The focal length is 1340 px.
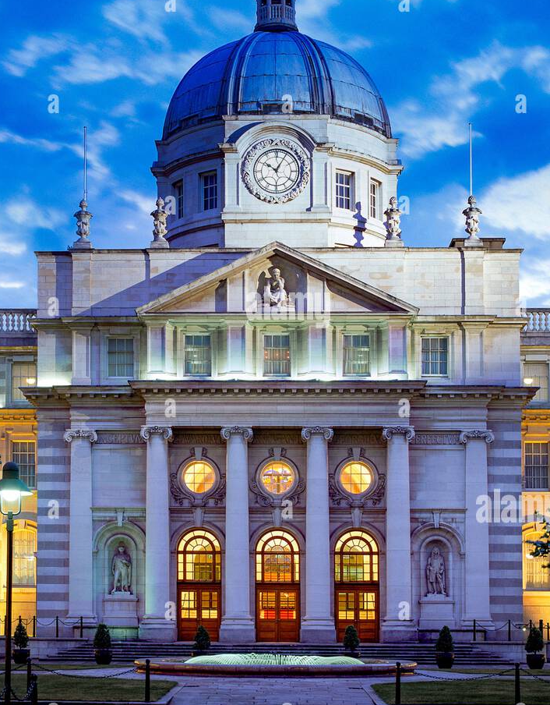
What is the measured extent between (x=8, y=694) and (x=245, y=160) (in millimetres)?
46010

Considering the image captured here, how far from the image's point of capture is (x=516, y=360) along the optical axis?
61553 millimetres

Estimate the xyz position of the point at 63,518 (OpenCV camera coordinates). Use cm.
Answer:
(-957, 749, 6071)

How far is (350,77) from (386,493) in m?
24.9

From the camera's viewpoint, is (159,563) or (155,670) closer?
(155,670)

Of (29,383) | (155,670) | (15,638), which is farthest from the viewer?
(29,383)

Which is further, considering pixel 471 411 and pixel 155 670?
pixel 471 411

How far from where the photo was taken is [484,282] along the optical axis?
6248 centimetres

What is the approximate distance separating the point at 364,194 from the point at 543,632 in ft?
77.4

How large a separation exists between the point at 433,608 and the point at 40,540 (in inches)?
701

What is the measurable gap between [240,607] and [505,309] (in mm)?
18497

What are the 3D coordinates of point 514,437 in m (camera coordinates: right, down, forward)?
(10.88, 3.87, 60.70)

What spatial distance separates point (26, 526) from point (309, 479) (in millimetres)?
15785

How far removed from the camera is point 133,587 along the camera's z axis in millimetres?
59602

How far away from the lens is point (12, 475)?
25018mm

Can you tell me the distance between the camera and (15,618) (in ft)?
213

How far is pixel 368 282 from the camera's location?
203 ft

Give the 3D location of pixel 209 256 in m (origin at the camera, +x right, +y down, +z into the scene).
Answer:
(-3.07, -4.45, 62.32)

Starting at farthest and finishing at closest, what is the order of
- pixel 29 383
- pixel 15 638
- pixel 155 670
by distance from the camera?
pixel 29 383, pixel 15 638, pixel 155 670

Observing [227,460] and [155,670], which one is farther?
[227,460]

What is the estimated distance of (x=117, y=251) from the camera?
62391mm

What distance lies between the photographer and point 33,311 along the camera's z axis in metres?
68.4

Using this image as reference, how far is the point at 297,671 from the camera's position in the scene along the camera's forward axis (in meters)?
45.8
